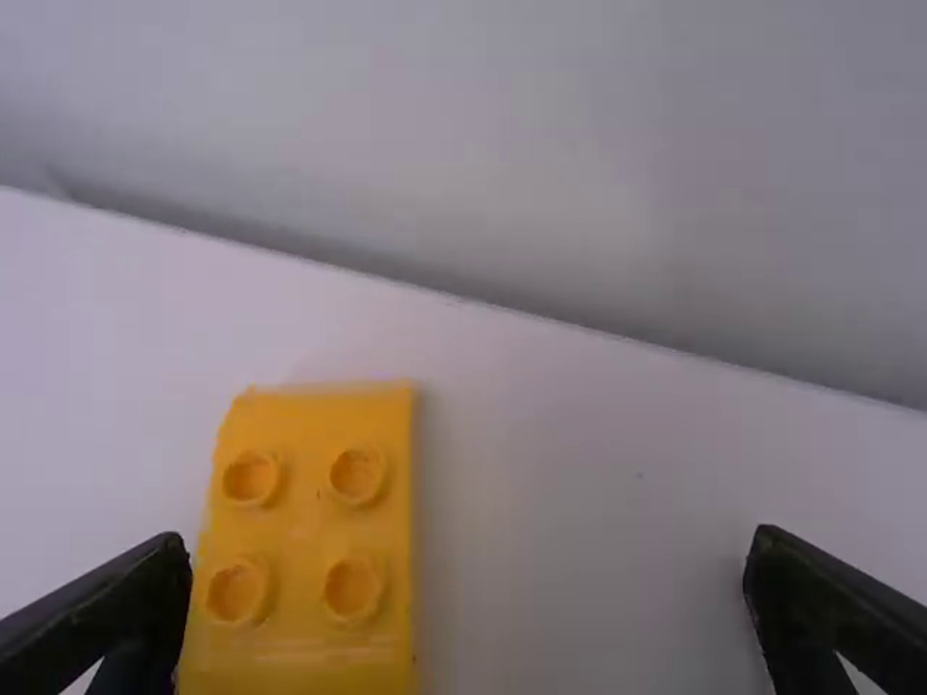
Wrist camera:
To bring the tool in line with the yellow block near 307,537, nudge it left.
